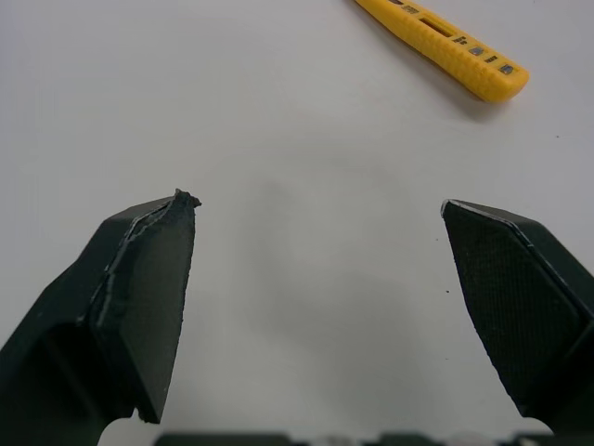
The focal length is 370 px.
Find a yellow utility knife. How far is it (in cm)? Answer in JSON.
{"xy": [485, 72], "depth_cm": 15.6}
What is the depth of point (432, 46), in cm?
17.5
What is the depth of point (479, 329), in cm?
8.3
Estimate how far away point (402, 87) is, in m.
0.177
